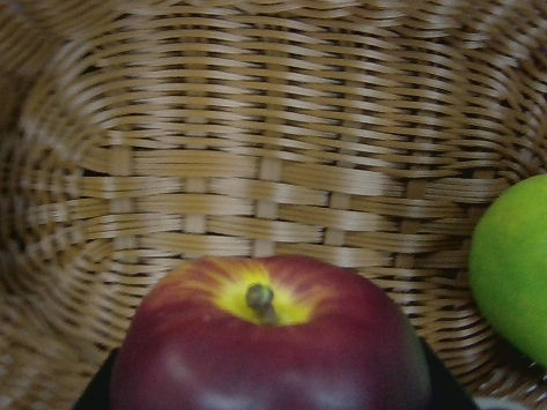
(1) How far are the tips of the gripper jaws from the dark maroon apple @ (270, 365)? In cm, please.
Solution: 5.2 cm
